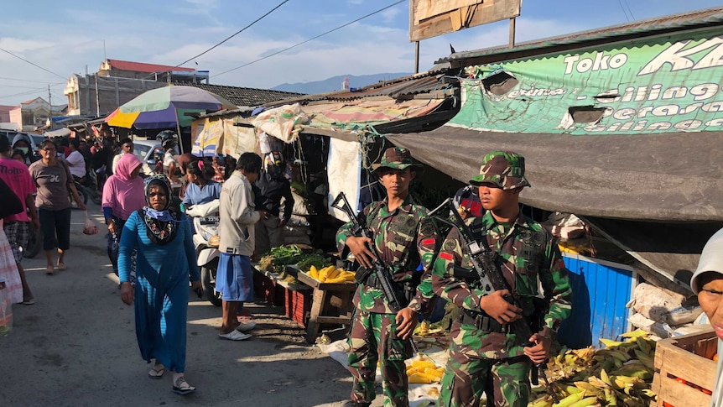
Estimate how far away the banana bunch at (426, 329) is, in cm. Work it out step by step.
Endpoints: (414, 329), (443, 329)
Physical span: about 34.6 cm
Span in pixels = 443 - 414 = 29 px
Focal length: about 500 px
Distance = focal length * physical span / span in pixels = 500 * 34.6 / 29 = 596.6 cm
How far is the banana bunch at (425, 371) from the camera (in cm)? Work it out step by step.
Endpoints: (406, 371), (443, 371)
Physical span: about 35.7 cm
Span in pixels = 443 - 406 = 37 px
Distance = focal length * physical span / span in pixels = 500 * 35.7 / 37 = 482.4 cm
